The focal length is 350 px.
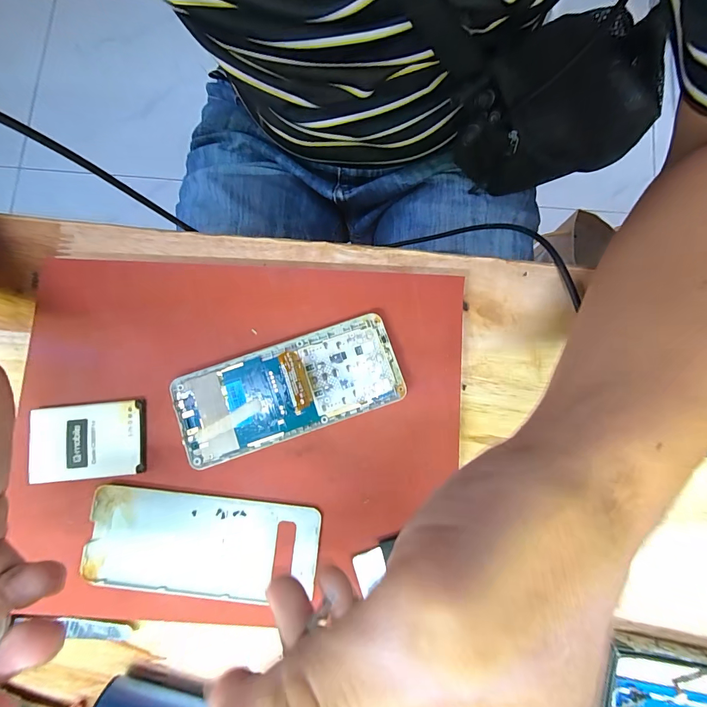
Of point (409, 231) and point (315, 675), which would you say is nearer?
point (315, 675)

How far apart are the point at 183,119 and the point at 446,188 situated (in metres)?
1.167

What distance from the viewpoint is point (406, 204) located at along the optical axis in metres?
0.378

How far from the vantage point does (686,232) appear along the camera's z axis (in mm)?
148

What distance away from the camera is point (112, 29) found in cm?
107.5

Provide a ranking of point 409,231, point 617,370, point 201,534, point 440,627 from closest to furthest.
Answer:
point 440,627, point 617,370, point 201,534, point 409,231

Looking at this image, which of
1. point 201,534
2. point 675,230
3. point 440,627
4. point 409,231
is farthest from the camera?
point 409,231

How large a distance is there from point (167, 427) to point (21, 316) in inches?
4.74

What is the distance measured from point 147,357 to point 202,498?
0.281 feet

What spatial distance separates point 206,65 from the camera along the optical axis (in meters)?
1.090

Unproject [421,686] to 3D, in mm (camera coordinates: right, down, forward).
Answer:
(12, 58, 60)

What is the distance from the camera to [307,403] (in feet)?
0.604

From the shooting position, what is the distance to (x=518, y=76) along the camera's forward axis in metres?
0.249

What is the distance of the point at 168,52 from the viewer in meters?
1.057

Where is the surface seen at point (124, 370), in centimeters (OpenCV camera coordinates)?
(-13.0, 0.9, 19.7)

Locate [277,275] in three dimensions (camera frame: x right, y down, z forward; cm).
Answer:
(-4.5, -4.6, 20.4)

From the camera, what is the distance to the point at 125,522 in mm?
188

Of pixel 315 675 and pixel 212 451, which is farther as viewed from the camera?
pixel 212 451

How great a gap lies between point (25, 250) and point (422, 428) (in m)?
0.264

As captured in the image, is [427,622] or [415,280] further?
[415,280]

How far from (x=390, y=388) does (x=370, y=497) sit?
0.060 m

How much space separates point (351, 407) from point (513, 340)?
0.340 ft

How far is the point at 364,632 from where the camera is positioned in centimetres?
6.8
